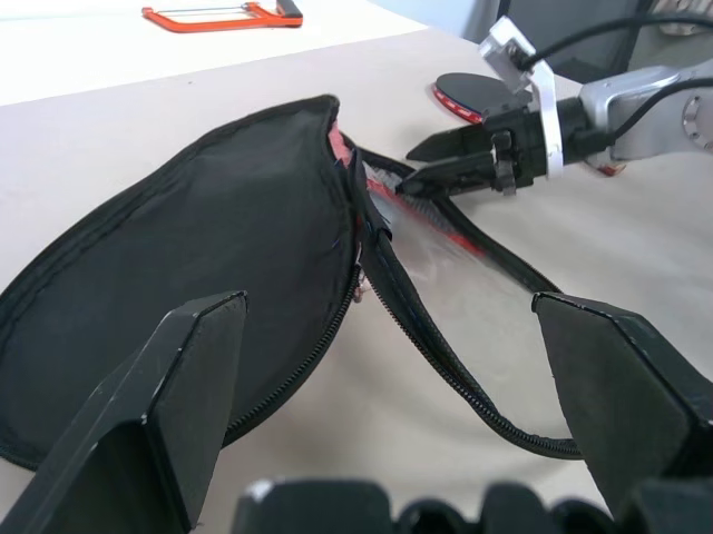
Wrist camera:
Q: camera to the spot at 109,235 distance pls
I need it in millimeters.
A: Roughly 246 mm.
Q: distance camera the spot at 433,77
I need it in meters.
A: Roughly 0.608 m.
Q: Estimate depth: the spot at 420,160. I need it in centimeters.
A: Roughly 38.2 cm.
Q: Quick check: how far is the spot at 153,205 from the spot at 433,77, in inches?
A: Roughly 18.7 in.
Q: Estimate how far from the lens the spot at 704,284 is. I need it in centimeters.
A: Roughly 34.5 cm.
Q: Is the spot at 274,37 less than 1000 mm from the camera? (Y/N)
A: Y.
